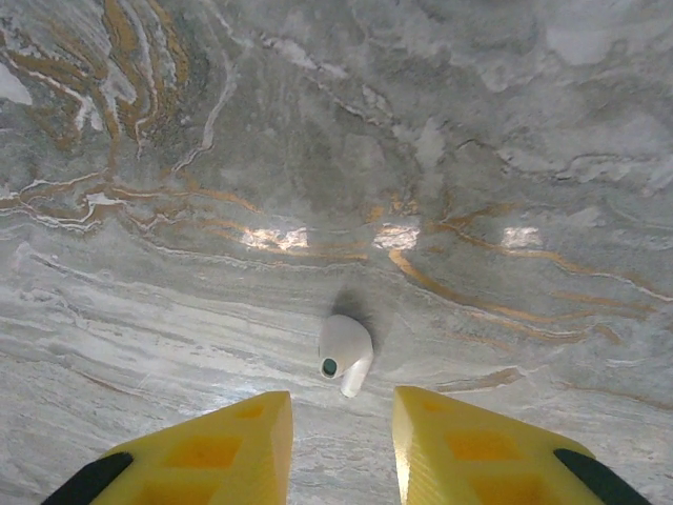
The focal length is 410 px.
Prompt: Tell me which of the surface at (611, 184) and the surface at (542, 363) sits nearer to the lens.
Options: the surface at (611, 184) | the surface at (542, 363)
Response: the surface at (611, 184)

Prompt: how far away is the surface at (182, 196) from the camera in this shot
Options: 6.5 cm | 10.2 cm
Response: 10.2 cm

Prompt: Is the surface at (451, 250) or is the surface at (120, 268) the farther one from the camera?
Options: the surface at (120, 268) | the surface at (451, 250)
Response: the surface at (120, 268)

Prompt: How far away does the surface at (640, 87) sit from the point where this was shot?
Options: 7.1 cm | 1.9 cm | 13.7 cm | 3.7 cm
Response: 7.1 cm

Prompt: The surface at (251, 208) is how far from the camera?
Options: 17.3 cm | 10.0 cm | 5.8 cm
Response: 10.0 cm

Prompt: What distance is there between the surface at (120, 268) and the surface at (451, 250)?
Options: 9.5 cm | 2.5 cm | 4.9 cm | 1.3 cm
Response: 9.5 cm

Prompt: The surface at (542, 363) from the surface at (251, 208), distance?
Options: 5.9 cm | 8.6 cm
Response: 8.6 cm

